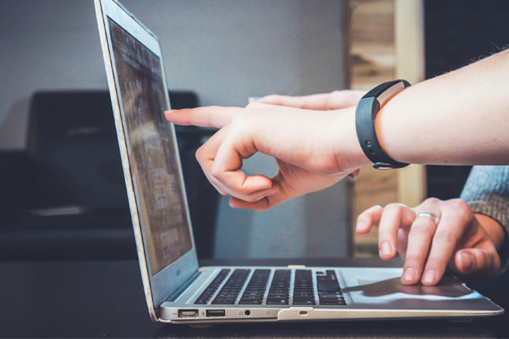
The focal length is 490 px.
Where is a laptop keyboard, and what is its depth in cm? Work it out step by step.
Location: (274, 290)
Opposite edges: (201, 293), (340, 288)
Apparent size = √((340 − 201)² + (293 − 288)²) = 139 px
Real size ≈ 9.4 cm
Distance from the camera = focal length × real size / apparent size = 490 × 9.4 / 139 = 33.1 cm
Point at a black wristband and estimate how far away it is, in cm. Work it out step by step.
Location: (369, 125)
Opposite edges: (374, 167), (379, 84)
Apparent size = √((379 − 374)² + (167 − 84)²) = 83 px
Real size ≈ 5.2 cm
Distance from the camera = focal length × real size / apparent size = 490 × 5.2 / 83 = 30.7 cm
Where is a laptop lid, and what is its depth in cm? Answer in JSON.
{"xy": [147, 150], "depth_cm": 34.4}
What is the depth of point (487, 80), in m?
0.270
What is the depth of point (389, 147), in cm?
30.8
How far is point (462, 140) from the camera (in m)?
0.282
